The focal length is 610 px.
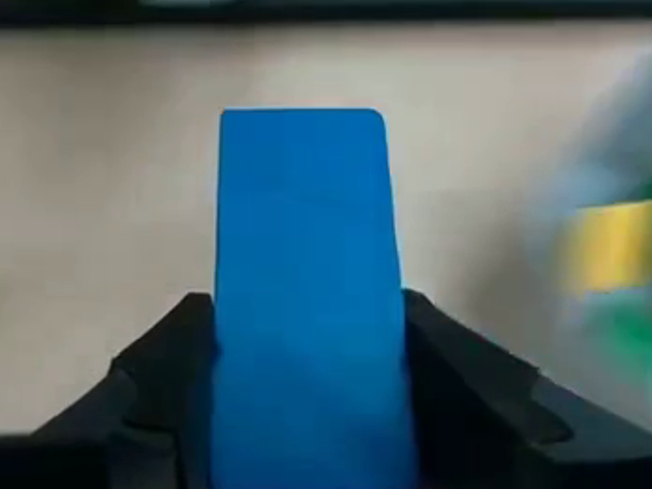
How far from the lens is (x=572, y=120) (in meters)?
0.336

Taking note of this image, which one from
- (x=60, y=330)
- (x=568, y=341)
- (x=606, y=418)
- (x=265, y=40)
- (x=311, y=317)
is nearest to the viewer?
(x=606, y=418)

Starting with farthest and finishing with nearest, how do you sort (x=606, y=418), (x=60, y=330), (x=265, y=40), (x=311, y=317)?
(x=265, y=40) > (x=60, y=330) > (x=311, y=317) > (x=606, y=418)

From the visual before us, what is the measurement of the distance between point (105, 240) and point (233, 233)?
17.5 centimetres

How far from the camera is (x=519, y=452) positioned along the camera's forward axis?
67 millimetres

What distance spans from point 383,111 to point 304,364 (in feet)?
0.793

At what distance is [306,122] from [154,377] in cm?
5.7

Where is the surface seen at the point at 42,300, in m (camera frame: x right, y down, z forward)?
(-0.116, 0.023, 0.238)

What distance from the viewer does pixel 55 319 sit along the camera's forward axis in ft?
0.775

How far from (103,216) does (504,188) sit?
192 millimetres

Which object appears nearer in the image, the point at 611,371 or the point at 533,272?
the point at 611,371

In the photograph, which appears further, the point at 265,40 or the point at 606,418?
the point at 265,40

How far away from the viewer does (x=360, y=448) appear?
0.086 m

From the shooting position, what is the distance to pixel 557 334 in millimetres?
276

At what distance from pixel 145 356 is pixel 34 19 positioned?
0.914 feet

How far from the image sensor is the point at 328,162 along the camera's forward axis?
0.106 m

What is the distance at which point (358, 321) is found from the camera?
94 millimetres

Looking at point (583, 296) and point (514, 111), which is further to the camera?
point (514, 111)

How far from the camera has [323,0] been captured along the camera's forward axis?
1.065ft

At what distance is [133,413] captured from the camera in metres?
0.062

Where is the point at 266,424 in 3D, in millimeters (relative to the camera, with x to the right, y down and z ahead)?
(-9, 25, 86)

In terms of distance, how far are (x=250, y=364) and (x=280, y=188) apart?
1.19 inches

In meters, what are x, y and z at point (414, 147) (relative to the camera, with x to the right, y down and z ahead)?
(0.043, -0.049, 0.309)
